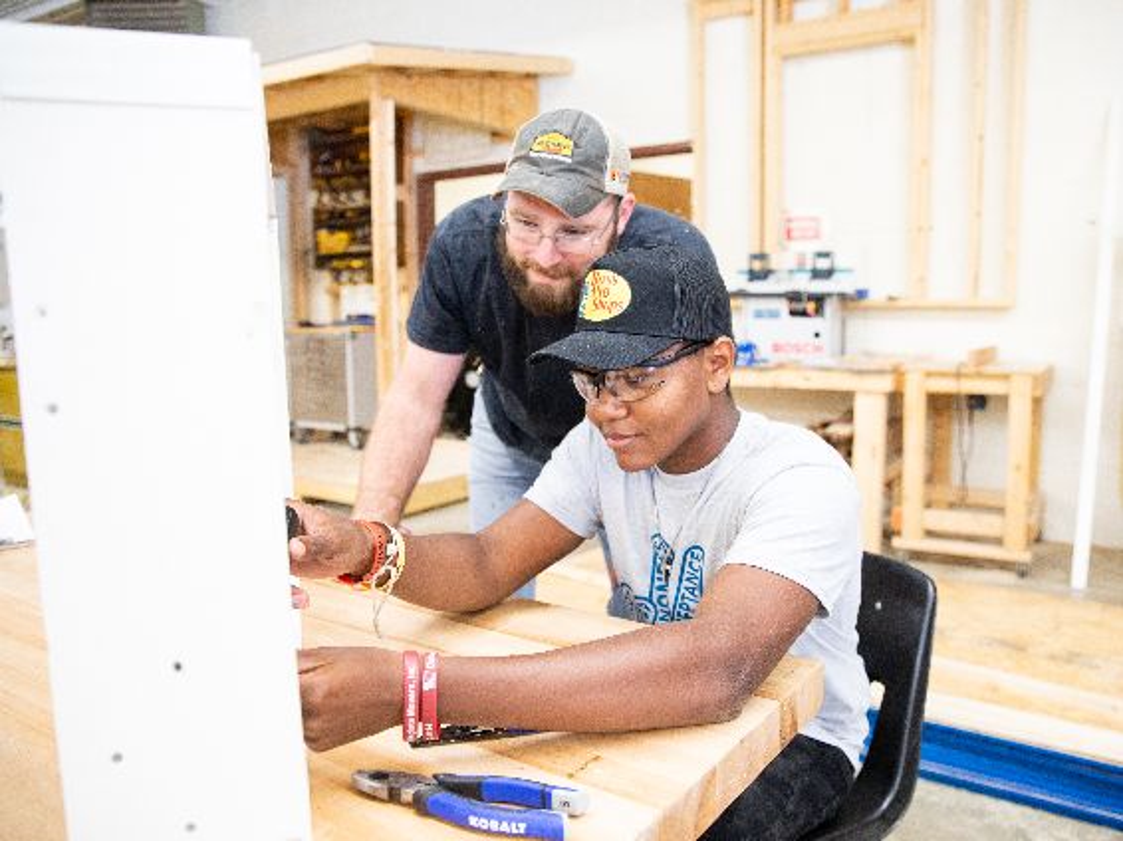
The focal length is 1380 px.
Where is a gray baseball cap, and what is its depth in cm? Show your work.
Pixel: (568, 161)
Opposite edges: (510, 155), (629, 167)
Size in pixels = √((629 - 510)² + (167 - 155)²) = 120 px
Actual size ≈ 17.2 cm
Distance from the camera = focal length × actual size / size in pixels = 1380 × 17.2 / 120 = 197.8 cm
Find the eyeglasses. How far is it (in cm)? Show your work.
Pixel: (631, 377)
Opposite edges: (578, 393), (707, 344)
Size in pixels = √((707 - 578)² + (393 - 344)²) = 138 px
Actual size ≈ 16.4 cm
Distance from the camera = focal length × actual size / size in pixels = 1380 × 16.4 / 138 = 164.0 cm
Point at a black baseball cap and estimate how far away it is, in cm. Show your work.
Pixel: (643, 308)
Opposite edges: (530, 358), (721, 276)
Size in pixels = √((721 - 530)² + (358 - 276)²) = 208 px
Actual size ≈ 24.4 cm
Distance from the camera = focal length × actual size / size in pixels = 1380 × 24.4 / 208 = 161.9 cm
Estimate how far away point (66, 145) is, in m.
0.94
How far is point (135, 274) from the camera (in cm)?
96.2
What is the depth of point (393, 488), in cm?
212.1
